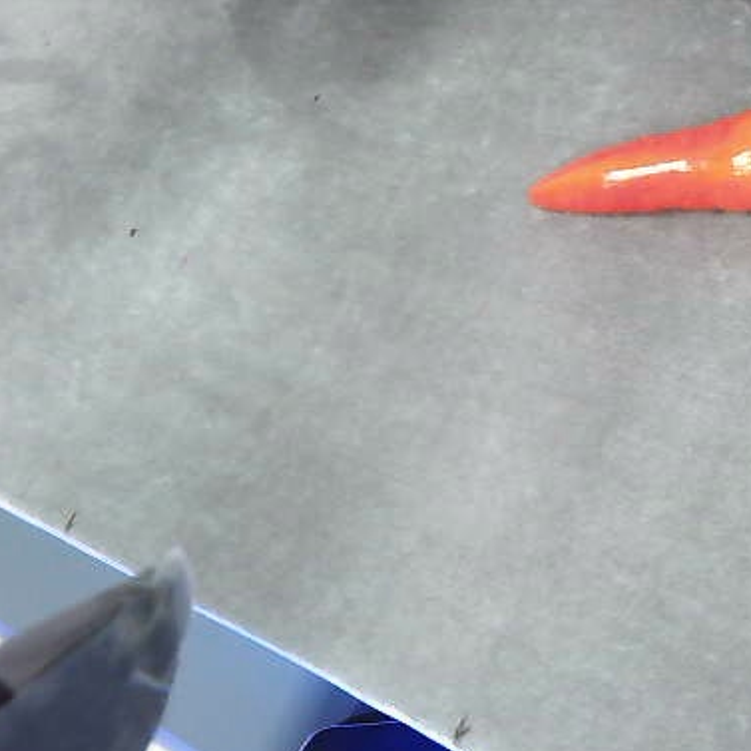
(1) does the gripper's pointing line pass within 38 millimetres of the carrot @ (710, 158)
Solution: no
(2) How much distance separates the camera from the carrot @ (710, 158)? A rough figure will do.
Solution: It's about 358 millimetres away.
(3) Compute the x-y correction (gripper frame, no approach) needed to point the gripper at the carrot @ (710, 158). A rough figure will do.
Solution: The gripper should go 82 millimetres to the right and 36 millimetres up.
